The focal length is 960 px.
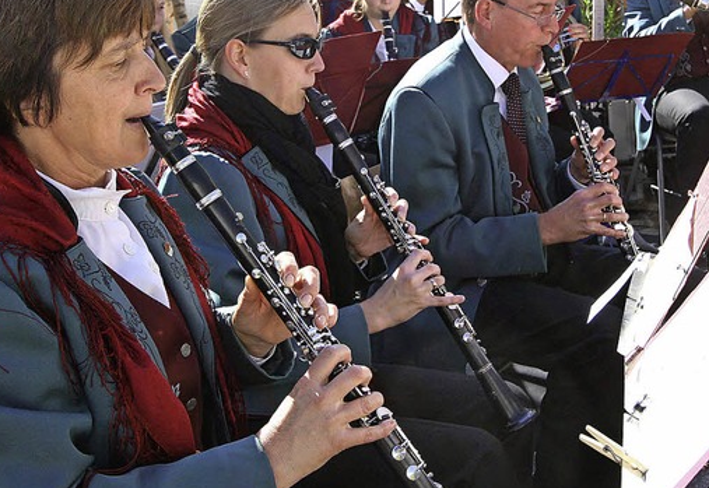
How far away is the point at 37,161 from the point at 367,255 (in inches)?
52.6

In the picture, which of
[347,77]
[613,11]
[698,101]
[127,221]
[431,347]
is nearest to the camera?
[127,221]

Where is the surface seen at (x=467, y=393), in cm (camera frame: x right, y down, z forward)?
(30, 40, 256)

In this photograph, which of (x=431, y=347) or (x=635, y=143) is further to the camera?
(x=635, y=143)

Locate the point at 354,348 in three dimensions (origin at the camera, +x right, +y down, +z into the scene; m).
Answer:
(0.00, 0.26, 2.35)

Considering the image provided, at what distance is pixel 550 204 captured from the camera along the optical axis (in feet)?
11.1

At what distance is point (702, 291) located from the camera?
1.75 metres

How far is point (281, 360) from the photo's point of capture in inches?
86.3

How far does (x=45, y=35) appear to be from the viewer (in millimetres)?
1507

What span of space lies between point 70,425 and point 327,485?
3.04 ft

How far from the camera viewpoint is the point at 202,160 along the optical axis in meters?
2.48

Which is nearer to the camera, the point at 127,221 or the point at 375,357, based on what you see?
the point at 127,221

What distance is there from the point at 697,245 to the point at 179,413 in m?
1.04

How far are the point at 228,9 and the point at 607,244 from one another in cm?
171

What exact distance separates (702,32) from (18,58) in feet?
15.3

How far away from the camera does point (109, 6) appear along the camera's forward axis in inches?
61.0

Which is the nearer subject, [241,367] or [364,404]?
[364,404]

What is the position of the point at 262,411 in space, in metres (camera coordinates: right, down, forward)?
(-0.22, 0.40, 2.27)

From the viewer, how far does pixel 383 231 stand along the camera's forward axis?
278 centimetres

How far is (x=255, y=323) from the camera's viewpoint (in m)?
2.01

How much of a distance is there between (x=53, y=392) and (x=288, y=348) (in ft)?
2.64

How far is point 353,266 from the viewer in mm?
2793

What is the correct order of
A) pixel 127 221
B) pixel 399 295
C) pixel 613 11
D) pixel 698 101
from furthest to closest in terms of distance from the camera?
pixel 613 11 → pixel 698 101 → pixel 399 295 → pixel 127 221
